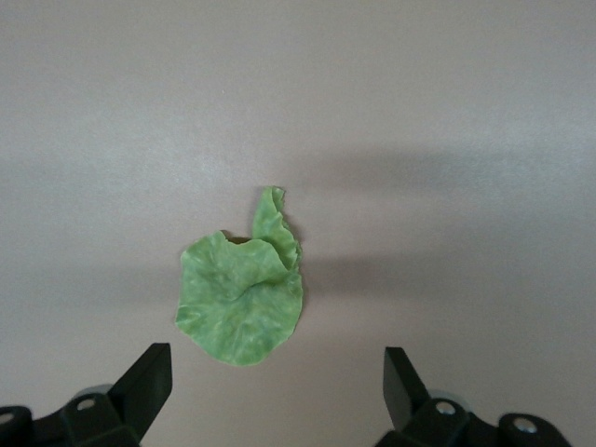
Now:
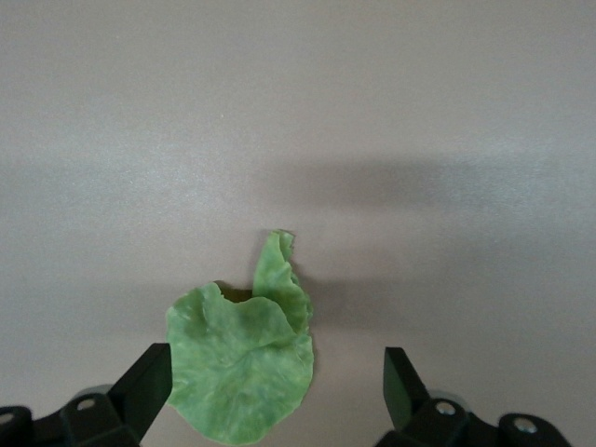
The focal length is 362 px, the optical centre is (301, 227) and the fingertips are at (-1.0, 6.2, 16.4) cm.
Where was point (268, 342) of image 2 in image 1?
[265, 278]
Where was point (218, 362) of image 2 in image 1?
[224, 297]
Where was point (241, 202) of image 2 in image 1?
[240, 164]
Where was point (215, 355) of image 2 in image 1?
[222, 290]
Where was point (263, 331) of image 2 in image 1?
[260, 269]
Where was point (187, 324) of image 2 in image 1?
[198, 265]
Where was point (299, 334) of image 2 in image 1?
[290, 273]
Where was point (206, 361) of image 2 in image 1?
[214, 296]
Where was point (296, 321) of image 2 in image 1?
[288, 261]
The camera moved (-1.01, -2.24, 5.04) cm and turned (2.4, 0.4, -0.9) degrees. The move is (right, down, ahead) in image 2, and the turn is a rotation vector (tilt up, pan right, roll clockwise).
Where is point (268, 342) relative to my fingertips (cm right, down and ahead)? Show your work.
In image 1: (265, 278)
Lens distortion: small
With the camera's turn undone = (265, 278) rotated by (-2.4, -0.4, 0.9) degrees = (261, 293)
Disparity in y = 293 - 342 = -49 px
Pixels from centre = 293 - 227 = 66 px
Depth = (focal length * move down - pixels from centre * move ahead) / disparity = (362 * (-2.24) - 66 * 5.04) / (-49) = (-810.88 - 332.64) / (-49) = -1143.52 / (-49) = 23.3 cm
Right of the camera = (x - centre x) * depth / focal length = (268 - 301) * 23.3 / 362 = -2.1 cm
Down from the camera = (y - centre y) * depth / focal length = (342 - 227) * 23.3 / 362 = 7.4 cm
Offset = (right, down, depth) - fingertips = (-2.1, 7.4, 23.3) - (-1.0, 6.2, 16.4) = (-1.1, 1.2, 6.9) cm
Between the fingers? no
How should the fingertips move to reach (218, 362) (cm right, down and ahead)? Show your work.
In image 1: (224, 297)
Lens distortion: small
With the camera's turn undone = (224, 297) rotated by (-2.4, -0.4, 0.9) degrees = (219, 312)
Disparity in y = 312 - 362 = -50 px
Pixels from centre = 312 - 227 = 85 px
Depth = (focal length * move down - pixels from centre * move ahead) / disparity = (362 * (-2.24) - 85 * 5.04) / (-50) = (-810.88 - 428.4) / (-50) = -1239.28 / (-50) = 24.8 cm
Right of the camera = (x - centre x) * depth / focal length = (218 - 301) * 24.8 / 362 = -5.7 cm
Down from the camera = (y - centre y) * depth / focal length = (362 - 227) * 24.8 / 362 = 9.2 cm
Offset = (right, down, depth) - fingertips = (-5.7, 9.2, 24.8) - (-1.0, 6.2, 16.4) = (-4.7, 3.0, 8.4) cm
Between the fingers? no
